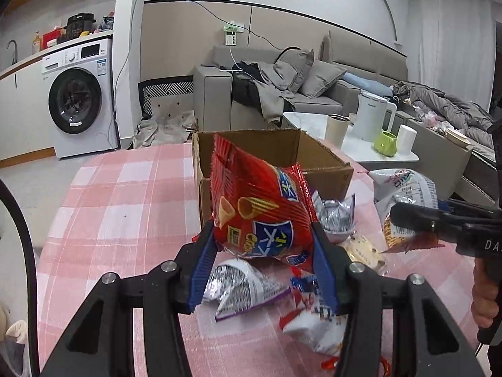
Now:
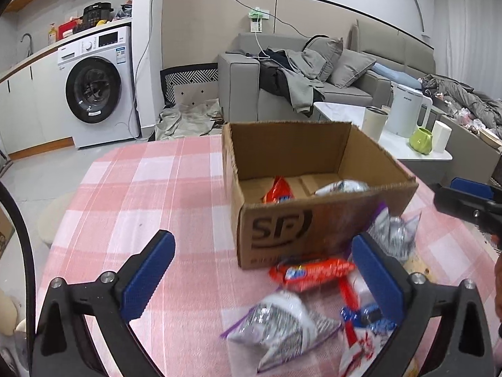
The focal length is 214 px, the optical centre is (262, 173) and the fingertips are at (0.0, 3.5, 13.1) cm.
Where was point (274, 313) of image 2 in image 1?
[228, 273]
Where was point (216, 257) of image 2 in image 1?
[187, 238]
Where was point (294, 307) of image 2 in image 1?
[242, 266]
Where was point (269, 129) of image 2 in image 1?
[231, 136]
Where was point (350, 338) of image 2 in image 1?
[297, 300]
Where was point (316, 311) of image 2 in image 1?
[267, 277]
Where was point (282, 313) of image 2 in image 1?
[234, 271]
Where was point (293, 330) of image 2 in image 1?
[240, 282]
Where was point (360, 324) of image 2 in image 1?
[305, 289]
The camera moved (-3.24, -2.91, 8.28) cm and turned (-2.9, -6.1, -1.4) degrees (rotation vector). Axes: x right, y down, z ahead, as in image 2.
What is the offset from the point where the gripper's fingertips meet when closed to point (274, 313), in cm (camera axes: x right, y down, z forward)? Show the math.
Match in image 1: (228, 273)
Lens distortion: too large to triangulate
Estimated depth ≈ 19.5 cm
Right of the camera ≈ 1.3 cm
Down from the camera ≈ 15.2 cm
Offset = (right, down, depth) − fingertips = (1.3, 15.2, 19.5) − (0.0, 3.5, 13.1) = (1.3, 11.7, 6.4) cm
Between the fingers? no
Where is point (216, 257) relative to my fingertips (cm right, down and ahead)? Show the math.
Match in image 1: (187, 238)
Lens distortion: small
With the camera's turn undone = (187, 238) rotated by (2.9, 6.1, 1.4) degrees = (211, 223)
Parallax in y = 223 − 257 = -34 px
Pixels from centre = 223 − 173 = 50 px
Depth = (focal length × move down − pixels from centre × move ahead) / parallax = (214 × (-2.91) − 50 × 8.28) / (-34) = (-622.74 − 414) / (-34) = -1036.74 / (-34) = 30.5 cm
Right of the camera ≈ -7.0 cm
Down from the camera ≈ 13.1 cm
Offset = (right, down, depth) − fingertips = (-7.0, 13.1, 30.5) − (0.0, 3.5, 13.1) = (-7.0, 9.6, 17.4) cm
Between the fingers? no
